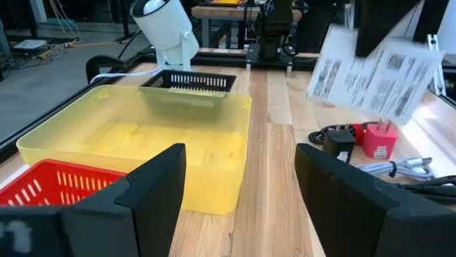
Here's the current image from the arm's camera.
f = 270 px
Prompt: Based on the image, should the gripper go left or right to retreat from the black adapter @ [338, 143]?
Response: Left

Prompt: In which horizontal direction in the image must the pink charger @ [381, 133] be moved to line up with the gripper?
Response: Left

